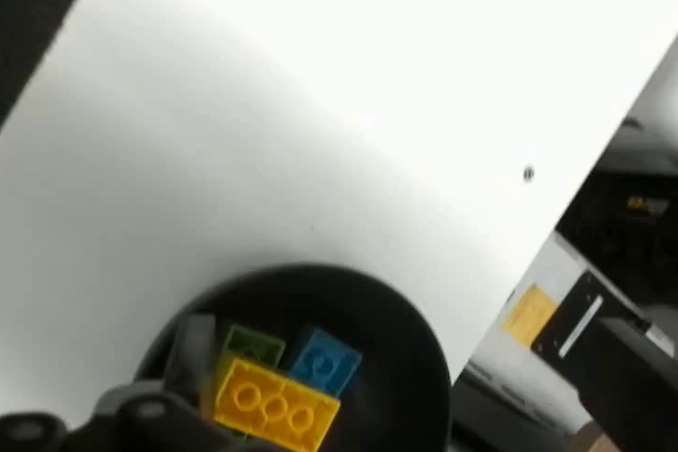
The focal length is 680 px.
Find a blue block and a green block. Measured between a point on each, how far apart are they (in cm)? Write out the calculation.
Blue block: at (326, 363), depth: about 36.6 cm
Green block: at (253, 346), depth: about 34.6 cm
Gap in the image plane: about 4.0 cm
Depth gap = 36.6 - 34.6 = 2.0 cm
Total distance = sqrt(gap in the image plane^2 + depth gap^2) = sqrt(4.0^2 + 2.0^2) = 4.5 cm
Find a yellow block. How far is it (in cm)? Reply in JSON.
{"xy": [278, 410], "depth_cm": 33.5}
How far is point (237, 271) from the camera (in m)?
0.365
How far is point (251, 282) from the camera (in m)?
0.335
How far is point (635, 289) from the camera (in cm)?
129.7
